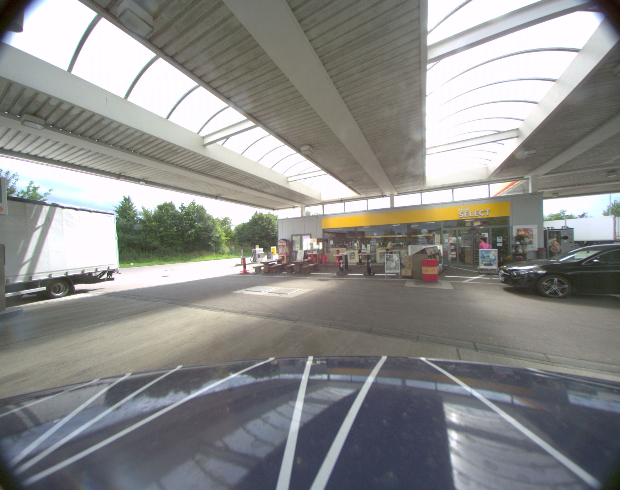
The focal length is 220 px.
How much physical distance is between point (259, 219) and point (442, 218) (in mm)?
33467

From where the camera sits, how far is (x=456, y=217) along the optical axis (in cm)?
1316

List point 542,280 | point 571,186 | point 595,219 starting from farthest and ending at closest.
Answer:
point 595,219 > point 571,186 > point 542,280

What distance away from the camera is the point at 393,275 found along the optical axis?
11.5 metres

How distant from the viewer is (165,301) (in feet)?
24.9

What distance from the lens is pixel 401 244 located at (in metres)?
19.1

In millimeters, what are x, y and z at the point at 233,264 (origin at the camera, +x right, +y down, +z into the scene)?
(-8833, 1868, 24626)

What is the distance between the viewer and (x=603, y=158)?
9.23m

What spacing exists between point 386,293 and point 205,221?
1248 inches

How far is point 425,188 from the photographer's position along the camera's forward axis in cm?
1344

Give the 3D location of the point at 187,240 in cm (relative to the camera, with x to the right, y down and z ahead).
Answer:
(-1757, -98, 3103)

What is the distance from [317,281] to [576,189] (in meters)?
19.7

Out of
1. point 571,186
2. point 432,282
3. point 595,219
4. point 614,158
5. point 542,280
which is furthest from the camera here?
point 595,219

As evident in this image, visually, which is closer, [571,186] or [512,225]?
[512,225]

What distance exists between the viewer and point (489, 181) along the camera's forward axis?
12.6 meters

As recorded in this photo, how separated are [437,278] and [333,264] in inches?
343

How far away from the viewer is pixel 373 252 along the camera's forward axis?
52.1ft

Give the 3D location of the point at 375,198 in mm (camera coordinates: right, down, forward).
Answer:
(4636, -3520, 15742)

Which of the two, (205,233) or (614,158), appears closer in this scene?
(614,158)

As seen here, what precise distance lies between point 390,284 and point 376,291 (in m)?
1.50

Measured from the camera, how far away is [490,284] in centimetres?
852

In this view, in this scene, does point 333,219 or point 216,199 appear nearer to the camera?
point 216,199

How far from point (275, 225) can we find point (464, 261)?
33.9 m
